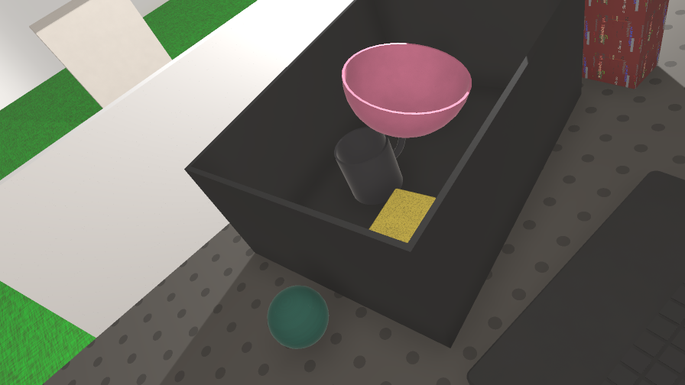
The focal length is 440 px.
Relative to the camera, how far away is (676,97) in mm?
541

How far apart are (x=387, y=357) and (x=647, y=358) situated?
0.22m

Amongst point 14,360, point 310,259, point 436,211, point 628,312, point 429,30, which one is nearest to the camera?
point 436,211

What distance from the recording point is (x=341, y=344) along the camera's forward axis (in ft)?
1.56

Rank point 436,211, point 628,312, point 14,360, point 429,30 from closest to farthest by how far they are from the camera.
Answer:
point 436,211 < point 628,312 < point 429,30 < point 14,360

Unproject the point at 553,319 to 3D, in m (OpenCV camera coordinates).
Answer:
(0.195, 0.118, 0.406)

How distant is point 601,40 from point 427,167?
0.27m

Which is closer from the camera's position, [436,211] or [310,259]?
[436,211]

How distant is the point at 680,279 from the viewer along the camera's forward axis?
1.285 ft

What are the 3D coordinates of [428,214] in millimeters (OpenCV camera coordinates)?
(66, 17, 335)

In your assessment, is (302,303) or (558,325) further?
(302,303)

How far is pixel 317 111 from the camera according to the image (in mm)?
635

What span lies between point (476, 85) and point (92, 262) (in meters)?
0.84

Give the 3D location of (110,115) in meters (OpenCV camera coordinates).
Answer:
(-0.444, -0.147, 0.839)

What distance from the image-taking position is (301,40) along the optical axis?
1.04m

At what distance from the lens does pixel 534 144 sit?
1.600ft

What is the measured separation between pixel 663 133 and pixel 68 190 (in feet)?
3.16

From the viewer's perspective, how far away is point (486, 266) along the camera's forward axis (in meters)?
0.46

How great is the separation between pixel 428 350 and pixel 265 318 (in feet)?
0.66

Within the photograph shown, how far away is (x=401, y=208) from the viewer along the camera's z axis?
53.3 cm

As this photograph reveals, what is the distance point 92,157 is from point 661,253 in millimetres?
905

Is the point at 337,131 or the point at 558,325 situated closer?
the point at 558,325

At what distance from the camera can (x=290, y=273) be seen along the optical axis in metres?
0.57
